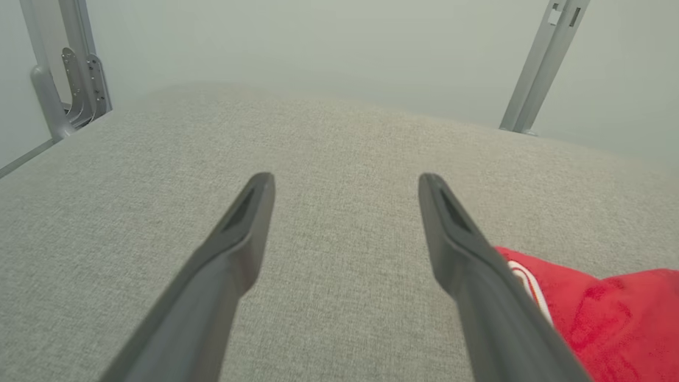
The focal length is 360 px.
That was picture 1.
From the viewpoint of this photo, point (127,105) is 38.8cm away.
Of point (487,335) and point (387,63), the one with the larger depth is point (387,63).
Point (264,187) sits 10.3cm from the camera.
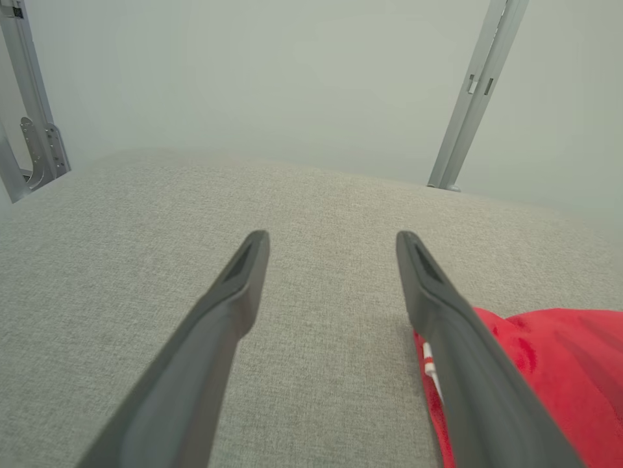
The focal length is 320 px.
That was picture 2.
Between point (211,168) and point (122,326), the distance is 23.4cm.
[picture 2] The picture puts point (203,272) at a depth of 25.3cm.
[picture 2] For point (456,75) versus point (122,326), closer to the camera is point (122,326).
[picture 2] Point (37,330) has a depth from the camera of 20.1cm.
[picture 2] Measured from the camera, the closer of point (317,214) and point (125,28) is point (317,214).
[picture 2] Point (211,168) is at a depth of 39.6cm.
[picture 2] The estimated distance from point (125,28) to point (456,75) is 65.4cm.
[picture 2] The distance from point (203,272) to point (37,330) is 10.8cm.
